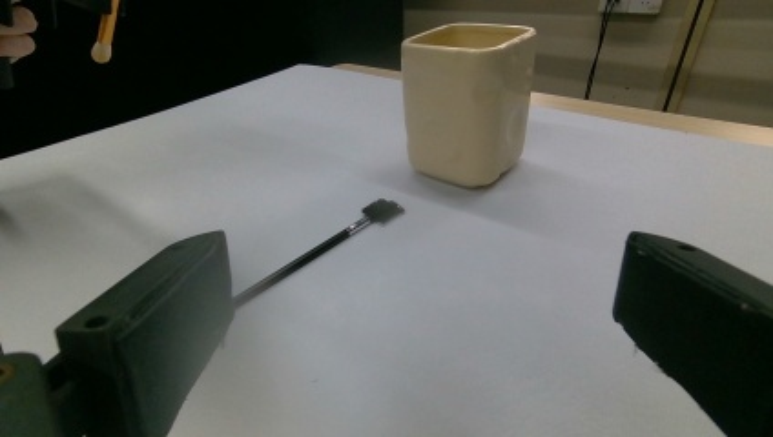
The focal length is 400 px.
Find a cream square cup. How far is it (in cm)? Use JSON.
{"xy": [467, 59], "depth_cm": 26.0}
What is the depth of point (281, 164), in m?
0.39
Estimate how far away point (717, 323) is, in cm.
6.8
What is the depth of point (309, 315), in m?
0.23
